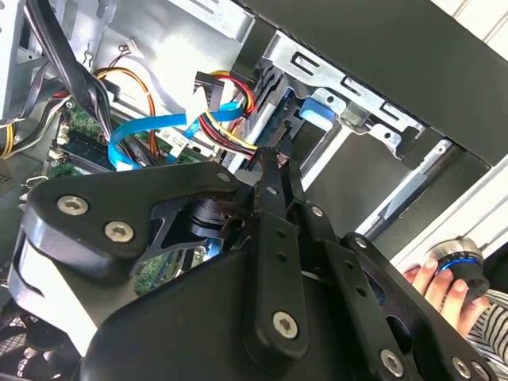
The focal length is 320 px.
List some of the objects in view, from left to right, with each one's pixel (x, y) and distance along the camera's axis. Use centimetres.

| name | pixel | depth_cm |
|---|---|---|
| black computer fan | [32, 349] | 32.1 |
| black cable bundle | [36, 85] | 21.8 |
| black cable bundle | [40, 129] | 31.2 |
| green circuit board | [67, 170] | 33.7 |
| green circuit board | [80, 121] | 30.9 |
| black cable bundle | [87, 91] | 20.9 |
| green circuit board | [147, 273] | 42.0 |
| blue flat cable | [193, 129] | 27.1 |
| blue flat cable | [231, 111] | 21.3 |

